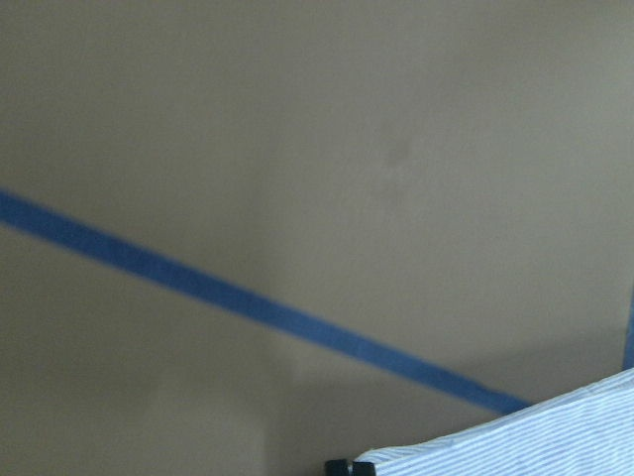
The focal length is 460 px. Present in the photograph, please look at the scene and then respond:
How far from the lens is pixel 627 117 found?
10.61 inches

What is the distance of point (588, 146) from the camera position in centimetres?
25.3

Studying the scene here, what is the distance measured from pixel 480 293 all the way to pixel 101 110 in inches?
6.91

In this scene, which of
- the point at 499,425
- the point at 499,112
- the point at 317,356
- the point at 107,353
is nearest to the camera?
the point at 107,353

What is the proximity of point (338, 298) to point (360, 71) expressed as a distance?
10.0 cm

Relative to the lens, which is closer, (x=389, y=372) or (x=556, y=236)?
(x=389, y=372)

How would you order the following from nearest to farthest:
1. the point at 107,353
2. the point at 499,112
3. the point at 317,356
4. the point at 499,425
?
the point at 107,353
the point at 317,356
the point at 499,425
the point at 499,112

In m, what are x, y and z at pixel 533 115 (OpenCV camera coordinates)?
(0.112, -0.065, 0.238)

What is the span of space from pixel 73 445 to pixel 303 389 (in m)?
0.080

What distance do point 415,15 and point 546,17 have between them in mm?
87

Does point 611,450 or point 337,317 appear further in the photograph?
point 611,450

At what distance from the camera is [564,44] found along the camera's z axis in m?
0.254

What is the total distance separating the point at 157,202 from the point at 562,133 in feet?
0.686

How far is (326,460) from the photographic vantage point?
0.590 feet

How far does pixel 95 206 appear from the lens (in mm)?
158

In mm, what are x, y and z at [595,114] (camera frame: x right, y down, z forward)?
(156, -71, 258)

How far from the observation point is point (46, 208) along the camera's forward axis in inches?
6.00

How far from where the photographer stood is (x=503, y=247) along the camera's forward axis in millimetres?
222

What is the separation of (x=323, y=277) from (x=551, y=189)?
0.445 feet

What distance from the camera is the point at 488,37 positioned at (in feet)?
0.761

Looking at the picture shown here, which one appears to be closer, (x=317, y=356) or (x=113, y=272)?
(x=113, y=272)

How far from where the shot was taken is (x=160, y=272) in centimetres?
16.4

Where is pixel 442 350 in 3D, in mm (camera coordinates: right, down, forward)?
(55, 49, 204)
